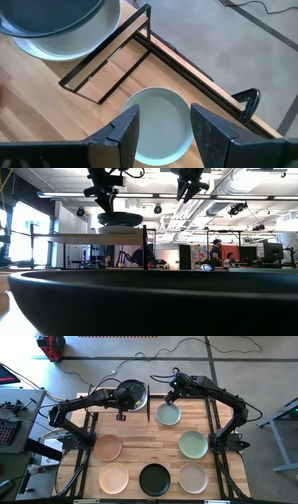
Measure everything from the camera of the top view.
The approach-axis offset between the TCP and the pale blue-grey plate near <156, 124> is 233 mm.
